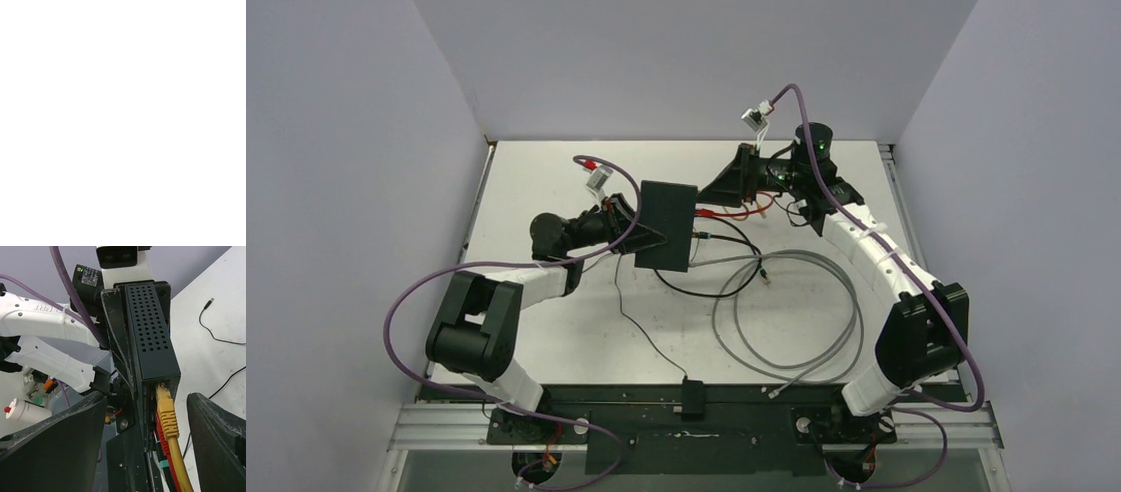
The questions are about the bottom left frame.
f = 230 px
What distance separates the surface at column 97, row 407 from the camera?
It's 13 cm away.
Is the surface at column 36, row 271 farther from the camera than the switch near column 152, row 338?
yes
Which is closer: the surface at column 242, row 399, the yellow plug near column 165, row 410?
The yellow plug near column 165, row 410 is nearer the lens.
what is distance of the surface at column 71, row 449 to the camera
The surface at column 71, row 449 sits about 9 cm away.
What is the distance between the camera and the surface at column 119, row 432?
64 cm.
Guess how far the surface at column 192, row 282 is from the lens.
I'd estimate 69 cm.
